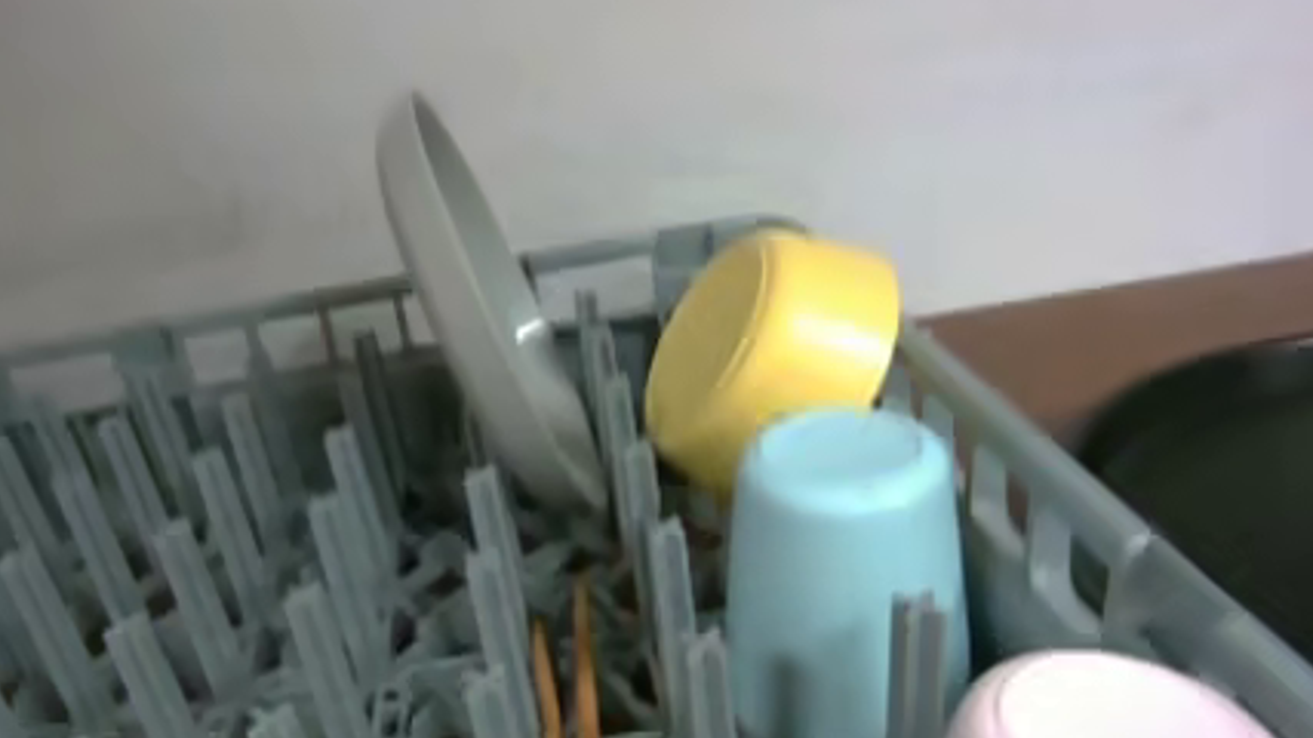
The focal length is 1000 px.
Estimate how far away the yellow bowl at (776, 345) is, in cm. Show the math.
Actual size ≈ 11.1 cm
Edges: (647, 420), (892, 268)
Size in pixels = √((892 − 647)² + (420 − 268)²) = 288 px
Distance = focal length × actual size / size in pixels = 1000 × 11.1 / 288 = 38.5 cm
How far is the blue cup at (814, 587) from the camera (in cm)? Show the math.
Actual size ≈ 6.2 cm
Edges: (730, 587), (960, 587)
Size in pixels = 960 − 730 = 230 px
Distance = focal length × actual size / size in pixels = 1000 × 6.2 / 230 = 27.0 cm
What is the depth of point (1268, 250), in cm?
62.3
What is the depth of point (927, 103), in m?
0.56
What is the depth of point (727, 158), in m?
0.57
